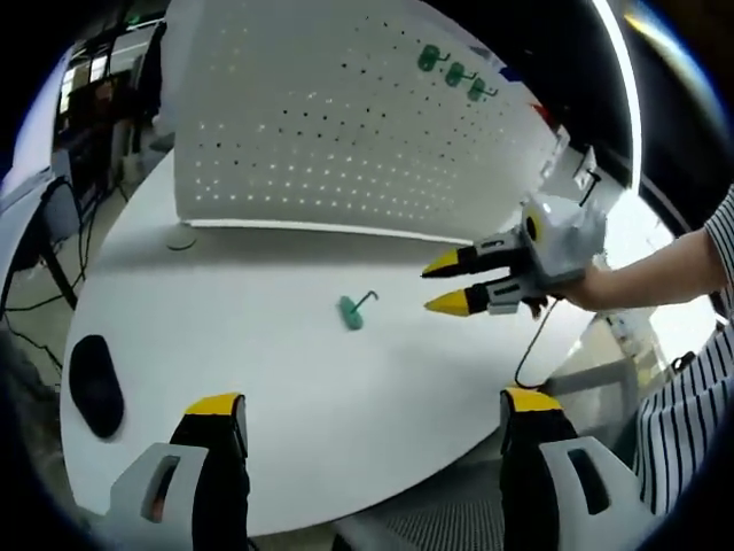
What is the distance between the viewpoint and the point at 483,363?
31.0 cm

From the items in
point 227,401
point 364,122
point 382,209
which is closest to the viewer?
point 227,401

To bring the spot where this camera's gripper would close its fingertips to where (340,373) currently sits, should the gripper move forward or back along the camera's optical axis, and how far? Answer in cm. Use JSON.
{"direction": "forward", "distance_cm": 11.0}

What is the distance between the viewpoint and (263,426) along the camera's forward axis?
6.60 inches

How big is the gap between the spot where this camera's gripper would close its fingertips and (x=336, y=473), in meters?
0.122

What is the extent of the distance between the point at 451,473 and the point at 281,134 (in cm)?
43.8

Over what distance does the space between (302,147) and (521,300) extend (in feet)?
1.039

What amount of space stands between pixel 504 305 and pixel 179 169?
1.371ft

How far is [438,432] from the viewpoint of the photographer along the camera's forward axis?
21.8 cm

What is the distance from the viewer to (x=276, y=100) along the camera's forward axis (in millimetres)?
217

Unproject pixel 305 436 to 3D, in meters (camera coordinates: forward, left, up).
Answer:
(0.176, 0.056, -0.135)

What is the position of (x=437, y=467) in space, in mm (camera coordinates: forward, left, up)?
(187, -68, -188)

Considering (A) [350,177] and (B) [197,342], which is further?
(A) [350,177]

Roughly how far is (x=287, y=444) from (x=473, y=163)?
0.499 metres

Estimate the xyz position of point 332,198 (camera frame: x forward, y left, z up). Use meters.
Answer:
(0.357, 0.059, 0.128)

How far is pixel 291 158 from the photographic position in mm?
285

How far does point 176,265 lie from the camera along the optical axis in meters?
0.237

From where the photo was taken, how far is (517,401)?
0.083m

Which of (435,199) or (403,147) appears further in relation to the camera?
(435,199)

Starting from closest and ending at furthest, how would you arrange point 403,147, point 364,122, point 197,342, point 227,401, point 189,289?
point 227,401 → point 197,342 → point 189,289 → point 364,122 → point 403,147

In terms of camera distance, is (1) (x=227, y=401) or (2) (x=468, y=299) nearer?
(1) (x=227, y=401)

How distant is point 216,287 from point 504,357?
0.419 meters

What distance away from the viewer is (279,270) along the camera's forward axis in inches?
11.79

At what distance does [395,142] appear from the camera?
1.043 ft

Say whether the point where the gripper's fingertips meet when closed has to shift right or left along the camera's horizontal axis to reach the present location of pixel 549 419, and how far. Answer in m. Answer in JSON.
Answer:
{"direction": "right", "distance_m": 0.073}

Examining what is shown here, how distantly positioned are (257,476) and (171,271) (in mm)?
250

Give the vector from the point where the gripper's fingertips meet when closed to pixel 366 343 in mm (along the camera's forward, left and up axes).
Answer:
(147, 2, -21)
